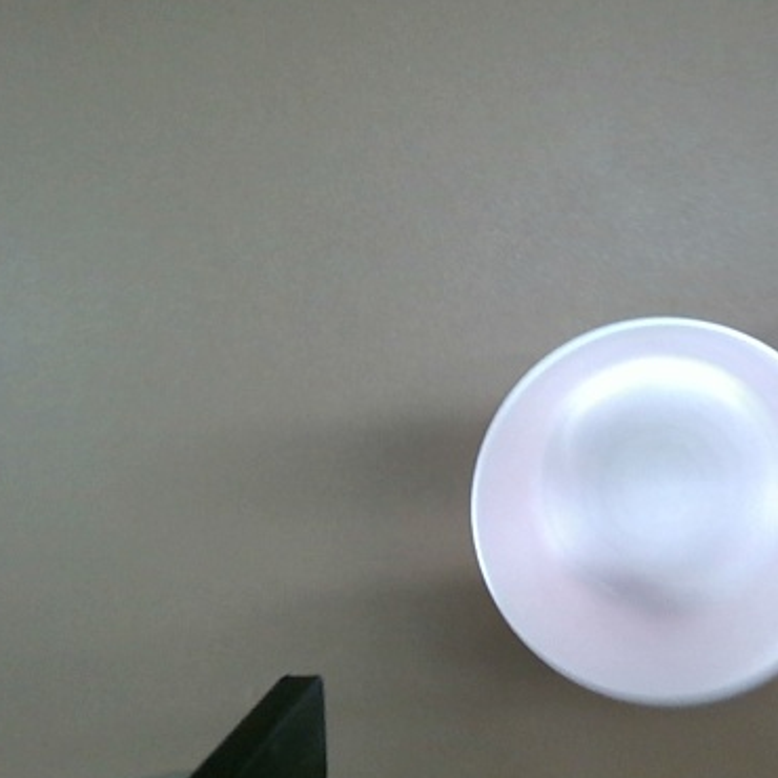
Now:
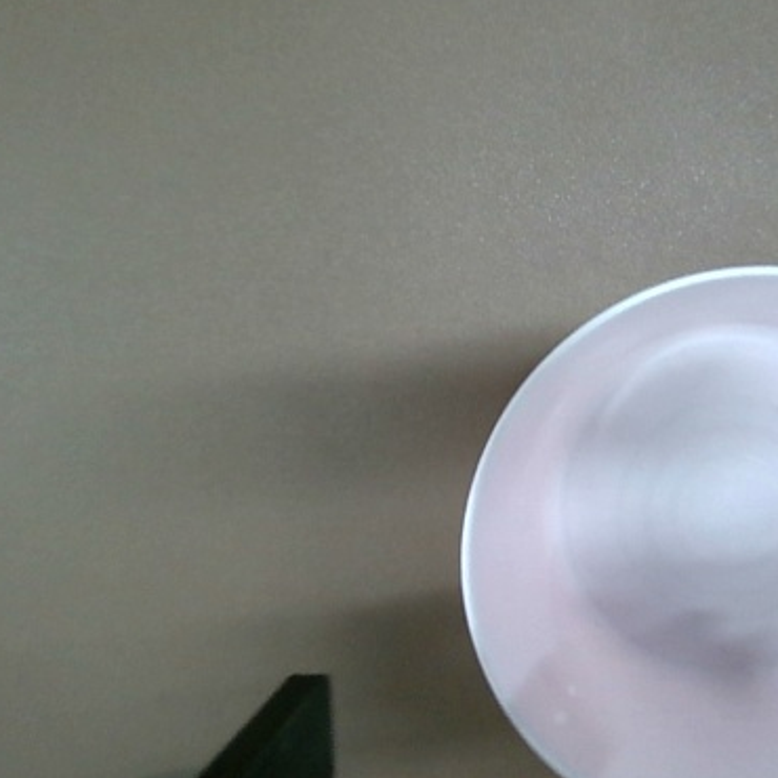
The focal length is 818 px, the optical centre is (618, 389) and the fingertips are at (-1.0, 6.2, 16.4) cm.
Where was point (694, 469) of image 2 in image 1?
[635, 463]
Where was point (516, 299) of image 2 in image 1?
[515, 334]
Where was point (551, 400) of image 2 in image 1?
[531, 413]
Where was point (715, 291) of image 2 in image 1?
[647, 332]
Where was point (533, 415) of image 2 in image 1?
[521, 421]
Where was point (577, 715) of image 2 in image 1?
[568, 642]
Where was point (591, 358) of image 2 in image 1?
[559, 381]
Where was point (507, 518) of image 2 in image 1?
[503, 498]
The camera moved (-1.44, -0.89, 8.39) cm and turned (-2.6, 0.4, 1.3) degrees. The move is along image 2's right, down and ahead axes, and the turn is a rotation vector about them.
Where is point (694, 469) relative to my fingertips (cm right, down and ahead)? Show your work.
Match in image 1: (635, 463)
Lens distortion: small
Corrected for the turn = (635, 463) rotated by (2.6, -0.4, -1.3) degrees = (630, 425)
Parallax in x = 630 - 694 = -64 px
Pixels from centre = 630 - 618 = 12 px
Depth = (focal length · move right - pixels from centre · move ahead) / parallax = (818 · (-1.44) - 12 · 8.39) / (-64) = (-1177.92 - 100.68) / (-64) = -1278.6 / (-64) = 20.0 cm
Right of the camera = (x - centre x) · depth / focal length = (694 - 618) · 20.0 / 818 = 1.9 cm
Down from the camera = (y - centre y) · depth / focal length = (469 - 389) · 20.0 / 818 = 2.0 cm
From the fingertips = (right, down, depth) - fingertips = (1.9, 2.0, 20.0) - (-1.0, 6.2, 16.4) = (2.9, -4.2, 3.6) cm
Between the fingers? no
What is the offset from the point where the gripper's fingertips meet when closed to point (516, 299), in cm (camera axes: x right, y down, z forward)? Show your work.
Match in image 1: (515, 334)
Lens distortion: small
Corrected for the turn = (515, 334) rotated by (2.6, -0.4, -1.3) degrees = (507, 299)
Parallax in x = 507 - 516 = -9 px, too small to triangulate
Estimated depth ≈ 20.2 cm
Right of the camera = (x - centre x) · depth / focal length = (516 - 618) · 20.2 / 818 = -2.5 cm
Down from the camera = (y - centre y) · depth / focal length = (299 - 389) · 20.2 / 818 = -2.2 cm
From the fingertips = (right, down, depth) - fingertips = (-2.5, -2.2, 20.2) - (-1.0, 6.2, 16.4) = (-1.5, -8.4, 3.8) cm
Between the fingers? no
